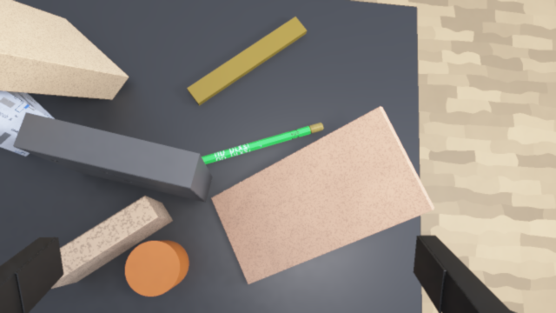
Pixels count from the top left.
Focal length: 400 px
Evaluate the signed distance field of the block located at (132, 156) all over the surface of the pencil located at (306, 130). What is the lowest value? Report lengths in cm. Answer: 0.4
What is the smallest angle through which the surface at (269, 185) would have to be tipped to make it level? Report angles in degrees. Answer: 33
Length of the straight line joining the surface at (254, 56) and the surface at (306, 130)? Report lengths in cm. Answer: 8.9
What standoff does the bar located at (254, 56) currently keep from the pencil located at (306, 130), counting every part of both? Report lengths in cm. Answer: 5.0
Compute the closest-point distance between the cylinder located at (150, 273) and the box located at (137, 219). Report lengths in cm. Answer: 0.8
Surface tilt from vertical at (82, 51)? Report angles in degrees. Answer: 22
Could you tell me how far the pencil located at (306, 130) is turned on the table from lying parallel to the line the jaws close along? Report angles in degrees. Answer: 17
